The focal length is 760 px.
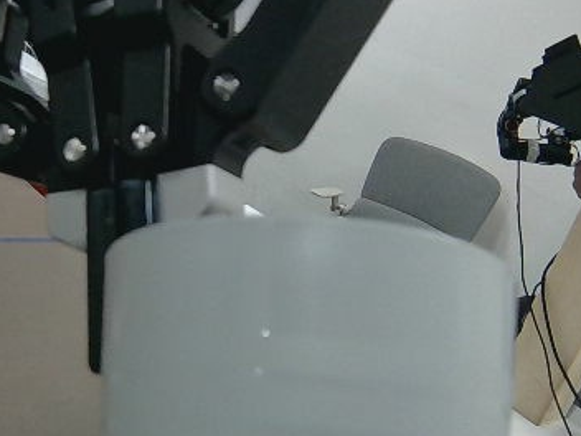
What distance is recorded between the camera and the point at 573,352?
47.88 inches

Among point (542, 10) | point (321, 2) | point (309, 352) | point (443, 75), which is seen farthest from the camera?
point (443, 75)

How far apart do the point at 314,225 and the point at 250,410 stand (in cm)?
2.7

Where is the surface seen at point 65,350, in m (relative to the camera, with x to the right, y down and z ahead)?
(-0.227, 0.134, 0.749)

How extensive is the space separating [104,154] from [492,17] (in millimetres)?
2758

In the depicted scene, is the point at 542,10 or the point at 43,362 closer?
the point at 43,362

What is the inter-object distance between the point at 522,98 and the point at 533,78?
35mm

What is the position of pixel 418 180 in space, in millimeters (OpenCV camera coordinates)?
(448, -131, 2767)

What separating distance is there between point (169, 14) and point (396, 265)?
0.233 feet

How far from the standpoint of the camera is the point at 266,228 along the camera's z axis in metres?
0.11

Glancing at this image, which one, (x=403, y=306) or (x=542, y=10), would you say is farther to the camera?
(x=542, y=10)

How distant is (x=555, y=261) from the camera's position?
4.047 ft

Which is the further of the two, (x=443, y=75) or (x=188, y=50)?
(x=443, y=75)

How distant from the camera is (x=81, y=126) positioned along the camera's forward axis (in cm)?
15.5

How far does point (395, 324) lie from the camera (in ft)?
0.36

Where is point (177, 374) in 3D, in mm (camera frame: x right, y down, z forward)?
(-17, 23, 110)

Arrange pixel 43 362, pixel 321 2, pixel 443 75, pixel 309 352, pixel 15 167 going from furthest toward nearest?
pixel 443 75
pixel 43 362
pixel 15 167
pixel 321 2
pixel 309 352

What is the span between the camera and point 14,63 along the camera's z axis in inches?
7.47

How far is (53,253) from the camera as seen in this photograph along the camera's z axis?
944 millimetres

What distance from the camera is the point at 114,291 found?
0.408ft

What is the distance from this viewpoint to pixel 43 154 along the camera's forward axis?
16.7cm

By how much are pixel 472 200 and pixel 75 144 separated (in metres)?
2.60
